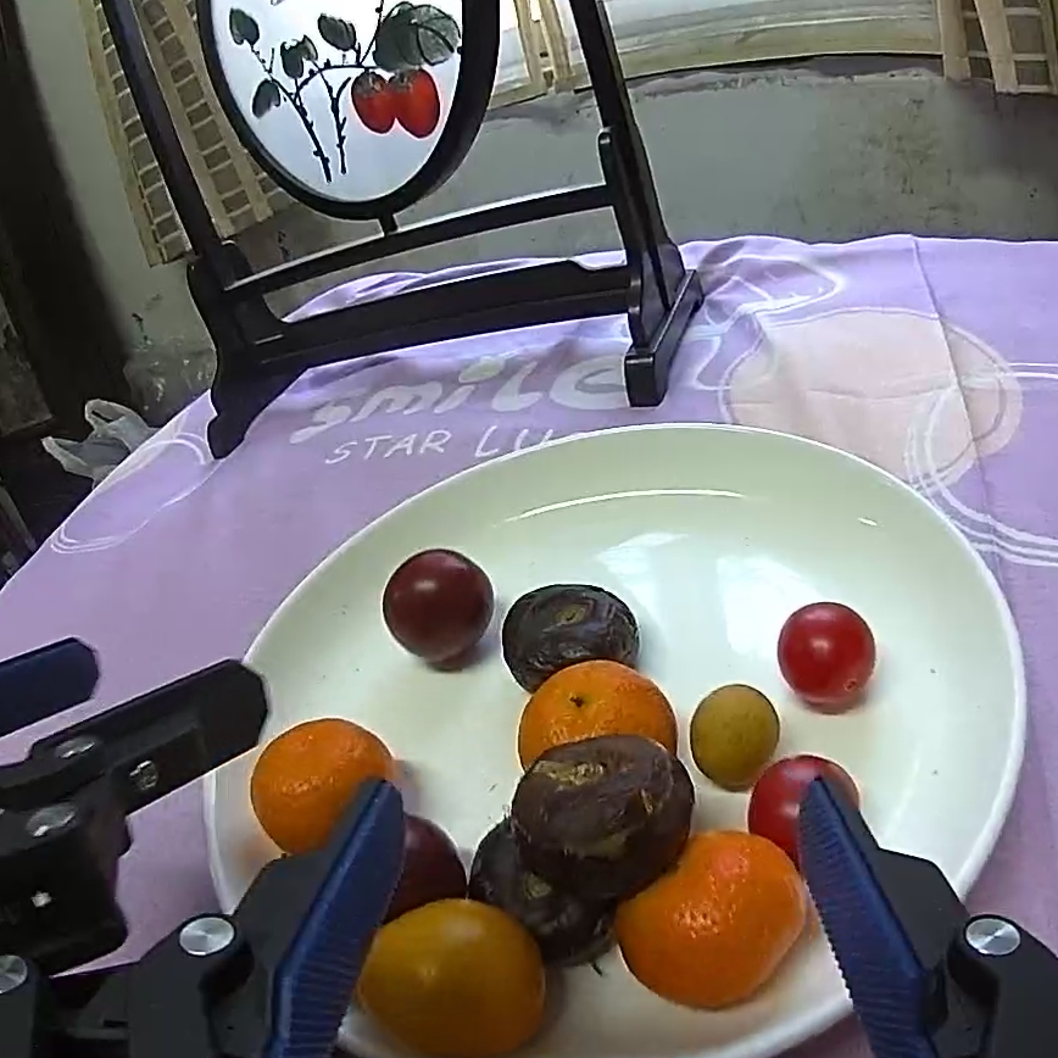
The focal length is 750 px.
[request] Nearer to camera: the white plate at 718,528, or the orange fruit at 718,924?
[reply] the orange fruit
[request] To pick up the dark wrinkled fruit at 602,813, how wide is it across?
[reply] 1.6 inches
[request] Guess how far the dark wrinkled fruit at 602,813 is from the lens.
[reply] 6.1 inches
